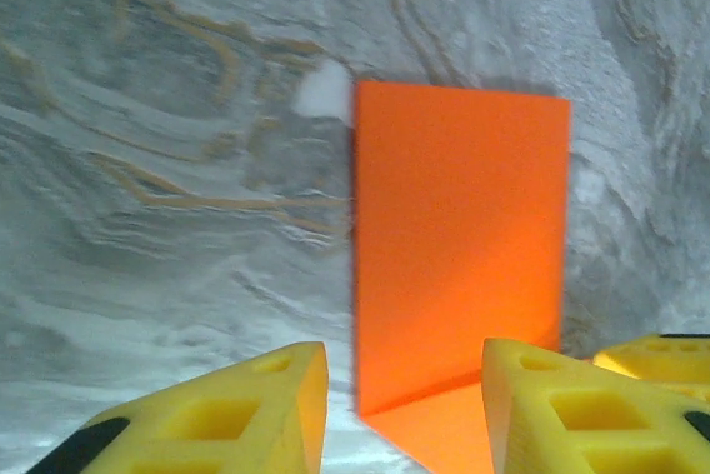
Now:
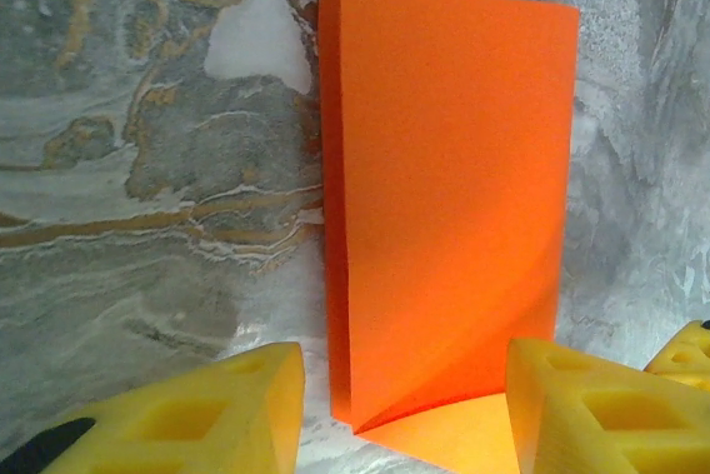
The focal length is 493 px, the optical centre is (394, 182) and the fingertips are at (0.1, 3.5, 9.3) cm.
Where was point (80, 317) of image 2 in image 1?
[207, 262]
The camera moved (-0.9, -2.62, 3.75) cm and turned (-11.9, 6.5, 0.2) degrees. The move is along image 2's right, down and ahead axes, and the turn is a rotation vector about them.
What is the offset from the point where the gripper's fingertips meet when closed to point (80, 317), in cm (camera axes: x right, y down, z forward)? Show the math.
Same point in image 1: (207, 262)
Lens distortion: small
Corrected for the turn = (207, 262) rotated by (11.9, -6.5, -0.2) degrees = (143, 161)
Disparity in y = 161 - 317 = -156 px
Pixels from centre = 161 - 182 = -21 px
Depth = (focal length * move down - pixels from centre * move ahead) / disparity = (493 * (-2.62) - (-21) * 3.75) / (-156) = (-1291.66 - (-78.75)) / (-156) = -1212.91 / (-156) = 7.8 cm
Right of the camera = (x - centre x) * depth / focal length = (80 - 394) * 7.8 / 493 = -5.0 cm
Down from the camera = (y - centre y) * depth / focal length = (317 - 182) * 7.8 / 493 = 2.1 cm
From the fingertips = (right, down, depth) - fingertips = (-5.0, 2.1, 7.8) - (0.1, 3.5, 9.3) = (-5.1, -1.4, -1.5) cm
Between the fingers? no
